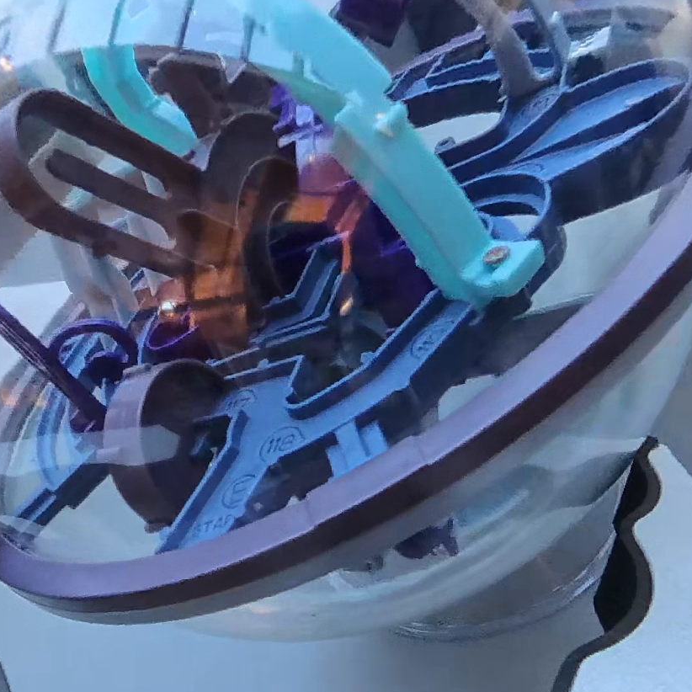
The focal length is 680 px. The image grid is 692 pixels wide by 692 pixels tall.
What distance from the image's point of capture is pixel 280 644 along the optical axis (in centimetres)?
20.7

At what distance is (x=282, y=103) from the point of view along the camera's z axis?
0.321ft

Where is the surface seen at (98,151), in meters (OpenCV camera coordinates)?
(-0.035, -0.025, 0.097)

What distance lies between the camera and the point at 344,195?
9.5 centimetres

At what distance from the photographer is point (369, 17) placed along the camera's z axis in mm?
101

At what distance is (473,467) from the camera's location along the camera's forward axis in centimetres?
7.7

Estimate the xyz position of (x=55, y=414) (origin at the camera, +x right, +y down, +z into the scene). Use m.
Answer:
(-0.043, 0.011, 0.095)

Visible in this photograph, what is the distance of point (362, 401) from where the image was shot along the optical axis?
0.283 feet

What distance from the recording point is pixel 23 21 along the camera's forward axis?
0.10 metres

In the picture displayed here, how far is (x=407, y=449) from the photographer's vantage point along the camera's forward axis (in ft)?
0.26

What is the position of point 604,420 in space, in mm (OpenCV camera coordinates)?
(35, 12, 97)

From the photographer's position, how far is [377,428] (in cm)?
8.4
